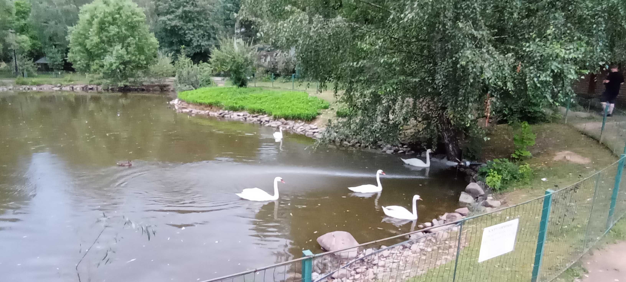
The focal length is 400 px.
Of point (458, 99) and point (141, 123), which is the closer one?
point (458, 99)

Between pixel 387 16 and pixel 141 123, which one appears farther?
pixel 141 123

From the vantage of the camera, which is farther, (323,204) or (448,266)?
(323,204)

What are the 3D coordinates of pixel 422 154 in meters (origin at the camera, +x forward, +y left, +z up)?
(13.27, -3.68, -0.47)

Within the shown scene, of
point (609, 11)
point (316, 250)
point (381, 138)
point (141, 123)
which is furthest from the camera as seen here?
point (141, 123)

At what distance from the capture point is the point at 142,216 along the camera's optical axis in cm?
808

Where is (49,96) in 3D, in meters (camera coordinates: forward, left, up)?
(30.77, 20.52, 3.46)

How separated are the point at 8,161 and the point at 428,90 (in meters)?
12.2

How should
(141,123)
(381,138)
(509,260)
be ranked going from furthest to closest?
(141,123), (381,138), (509,260)

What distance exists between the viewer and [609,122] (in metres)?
12.0

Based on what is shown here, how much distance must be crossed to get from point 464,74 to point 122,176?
8.86 meters

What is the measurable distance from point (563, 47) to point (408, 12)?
3.16 meters

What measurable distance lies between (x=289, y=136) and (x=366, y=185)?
319 inches

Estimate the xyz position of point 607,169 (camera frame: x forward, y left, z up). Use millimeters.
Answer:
(7660, -5712, -559)

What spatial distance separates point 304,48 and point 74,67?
34.9 metres

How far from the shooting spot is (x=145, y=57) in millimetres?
35344

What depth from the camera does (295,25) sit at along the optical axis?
9.40 meters

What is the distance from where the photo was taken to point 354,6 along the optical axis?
10.0 meters

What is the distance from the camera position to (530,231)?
6.34m

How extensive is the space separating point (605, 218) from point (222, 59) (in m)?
23.5

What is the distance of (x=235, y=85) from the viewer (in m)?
27.3

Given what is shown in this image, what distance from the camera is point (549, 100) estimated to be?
834 cm

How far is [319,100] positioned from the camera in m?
21.0
